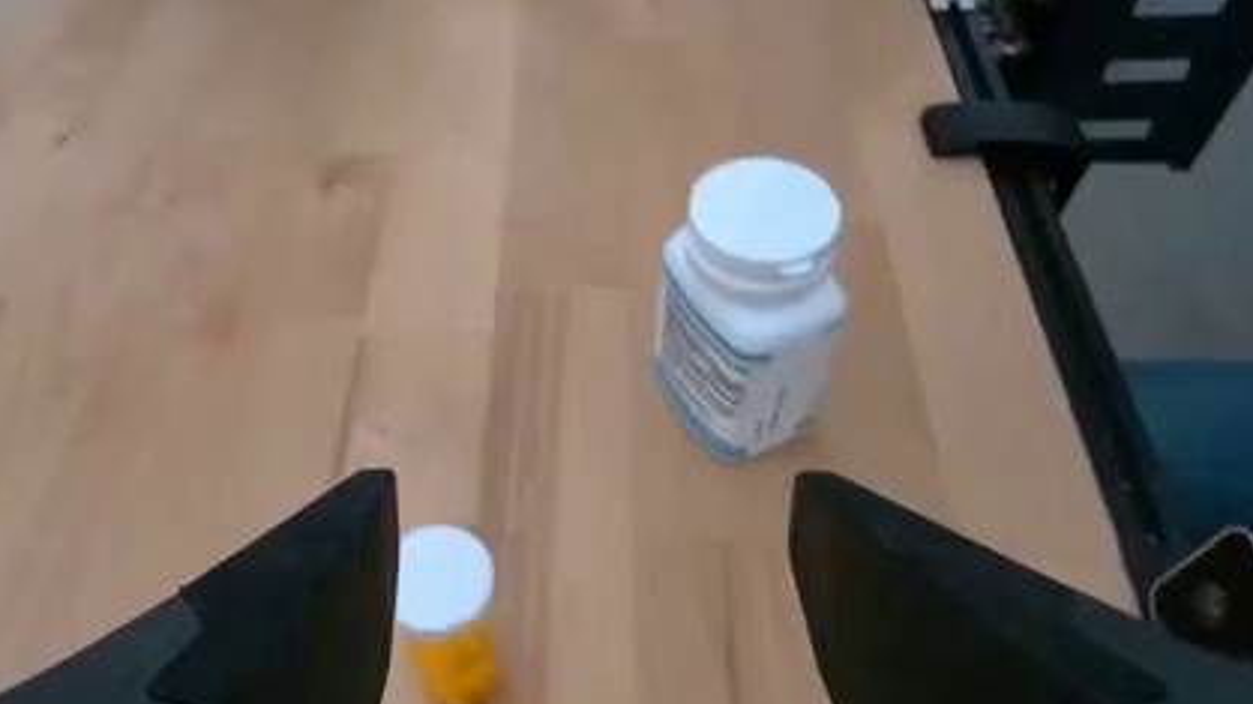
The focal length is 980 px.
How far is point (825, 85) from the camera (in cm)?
41.0
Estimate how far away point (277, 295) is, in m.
0.358
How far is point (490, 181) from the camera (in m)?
0.388
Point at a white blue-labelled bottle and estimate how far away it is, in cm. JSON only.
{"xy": [750, 313], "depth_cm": 25.5}
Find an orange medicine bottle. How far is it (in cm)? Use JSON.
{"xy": [445, 585], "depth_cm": 21.6}
